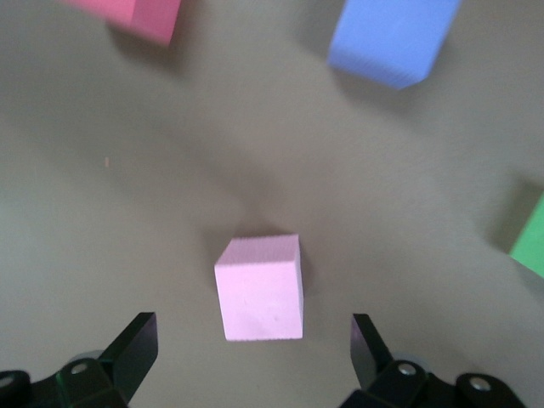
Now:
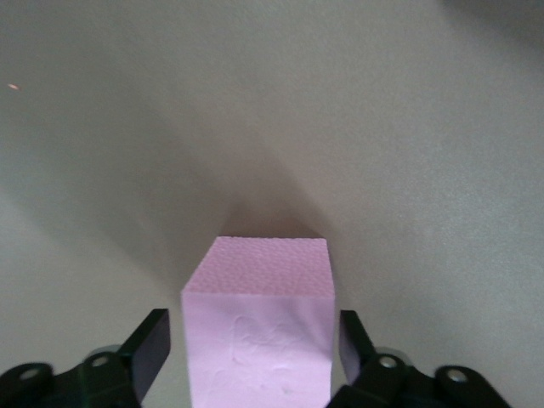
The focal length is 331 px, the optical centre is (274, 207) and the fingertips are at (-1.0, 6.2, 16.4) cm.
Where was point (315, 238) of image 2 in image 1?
[292, 234]
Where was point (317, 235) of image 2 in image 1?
[292, 232]
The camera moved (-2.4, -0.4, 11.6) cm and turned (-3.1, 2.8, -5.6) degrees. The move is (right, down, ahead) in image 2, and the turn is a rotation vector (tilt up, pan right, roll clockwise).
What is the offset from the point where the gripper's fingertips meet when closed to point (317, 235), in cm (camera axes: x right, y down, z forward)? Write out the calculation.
Match in image 1: (292, 232)
Lens distortion: small
With the camera's turn undone = (292, 232) rotated by (3.1, -2.8, 5.6) degrees = (274, 215)
Disparity in x = 274 - 317 = -43 px
Pixels from centre = 274 - 274 = 0 px
Depth = (focal length * move right - pixels from centre * move ahead) / disparity = (331 * (-2.4) - 0 * 11.6) / (-43) = (-794.4 - 0) / (-43) = -794.4 / (-43) = 18.5 cm
Right of the camera = (x - centre x) * depth / focal length = (317 - 274) * 18.5 / 331 = 2.4 cm
Down from the camera = (y - centre y) * depth / focal length = (235 - 207) * 18.5 / 331 = 1.6 cm
From the fingertips = (right, down, depth) - fingertips = (2.4, 1.6, 18.5) - (-1.0, 6.2, 16.4) = (3.4, -4.6, 2.1) cm
Is that point where the fingertips would close? no
